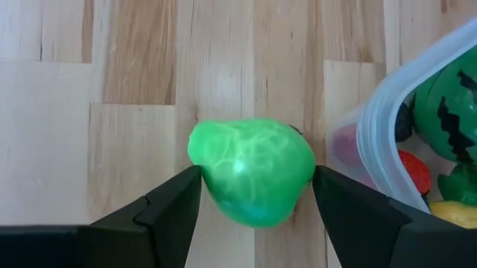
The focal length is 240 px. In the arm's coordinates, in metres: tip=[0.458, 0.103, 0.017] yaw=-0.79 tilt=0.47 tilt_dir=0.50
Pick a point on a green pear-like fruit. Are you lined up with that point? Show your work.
Green pear-like fruit: at (252, 152)
Going straight down, the gripper lands at: (262, 178)
Error right in the picture ~ -0.007 m
Error up in the picture ~ 0.011 m
Picture right, in the arm's axes = (cos(yaw), sin(yaw)) = (cos(-0.79), sin(-0.79)) = (0.704, -0.710)
Picture up, in the arm's axes = (-sin(yaw), cos(yaw)) = (0.710, 0.704)
Move = error right * picture right + error up * picture up = -0.007 * (0.704, -0.710) + 0.011 * (0.710, 0.704) = (0.003, 0.013) m
Goal = tip + move = (0.458, 0.103) + (0.003, 0.013) = (0.461, 0.116) m
Distance to move = sqrt(0.003**2 + 0.013**2) = 0.013 m
Lined up (within 0.02 m)? 0.013 < 0.02, so yes
